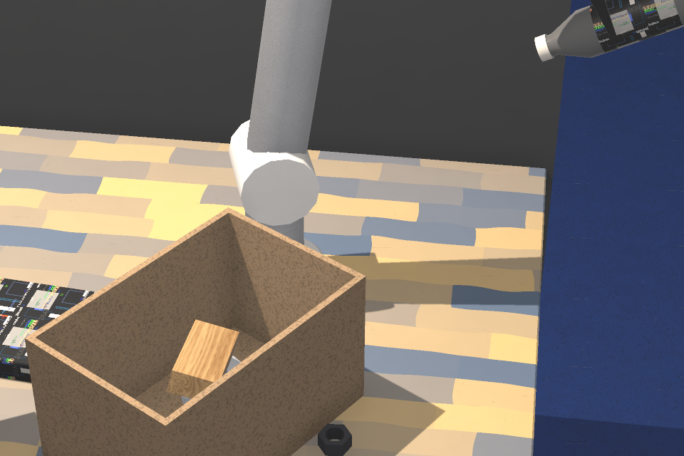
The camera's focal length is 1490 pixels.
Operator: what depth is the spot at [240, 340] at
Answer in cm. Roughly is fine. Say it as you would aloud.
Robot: one hundred seventy-five centimetres
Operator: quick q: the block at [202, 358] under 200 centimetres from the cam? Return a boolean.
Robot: true
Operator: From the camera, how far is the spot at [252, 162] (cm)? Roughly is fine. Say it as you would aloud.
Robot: one hundred seventy centimetres
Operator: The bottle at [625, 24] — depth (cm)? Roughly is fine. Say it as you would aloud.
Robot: one hundred seventy centimetres
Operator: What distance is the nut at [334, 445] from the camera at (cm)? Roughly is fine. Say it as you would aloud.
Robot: one hundred fifty-nine centimetres
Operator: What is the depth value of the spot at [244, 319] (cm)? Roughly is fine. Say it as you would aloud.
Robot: one hundred seventy-five centimetres
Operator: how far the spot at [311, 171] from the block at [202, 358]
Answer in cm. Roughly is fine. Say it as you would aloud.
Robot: twenty-eight centimetres
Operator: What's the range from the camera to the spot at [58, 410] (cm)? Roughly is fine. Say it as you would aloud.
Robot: one hundred fifty-two centimetres
